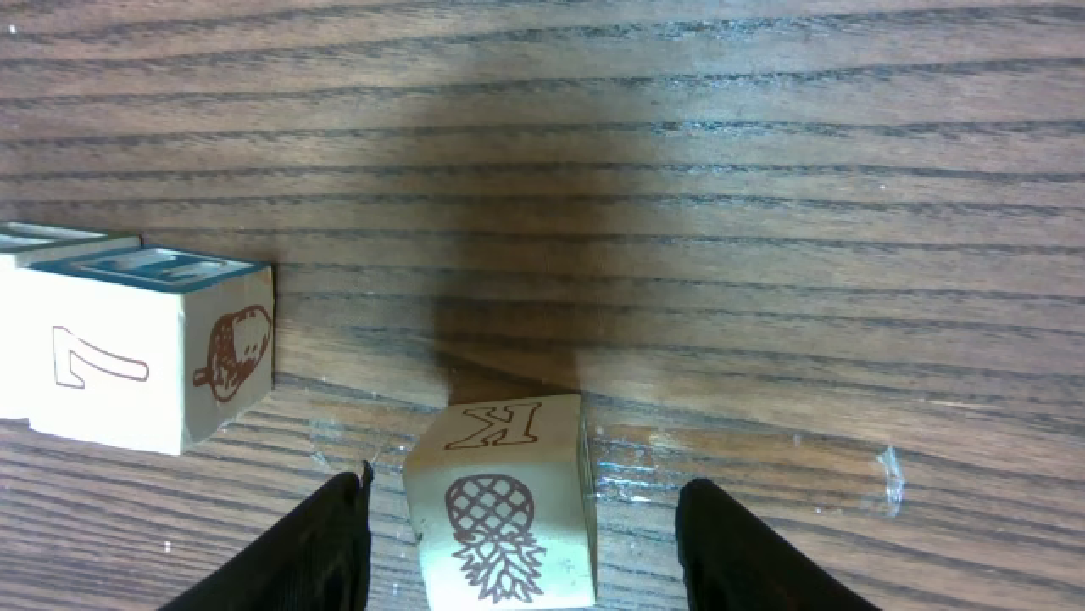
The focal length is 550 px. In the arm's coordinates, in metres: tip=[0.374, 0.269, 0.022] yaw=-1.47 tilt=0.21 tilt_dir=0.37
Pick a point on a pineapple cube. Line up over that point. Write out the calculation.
Pineapple cube: pixel (500, 504)
Spot straight below the gripper: (536, 505)
Offset right in the image ≈ -0.006 m
Offset up in the image ≈ 0.002 m
Image right, in the arm's axes = (cos(yaw), sin(yaw)) = (cos(-1.47), sin(-1.47)) = (0.101, -0.995)
Image up, in the arm's axes = (-sin(yaw), cos(yaw)) = (0.995, 0.101)
Move = offset right × image right + offset up × image up = -0.006 × (0.101, -0.995) + 0.002 × (0.995, 0.101) = (0.001, 0.006) m
Target = tip + move = (0.374, 0.269) + (0.001, 0.006) = (0.375, 0.275) m
Distance to move = √(0.001² + 0.006²) = 0.006 m
Lined up before moving (within 0.02 m)? 0.006 < 0.02, so yes
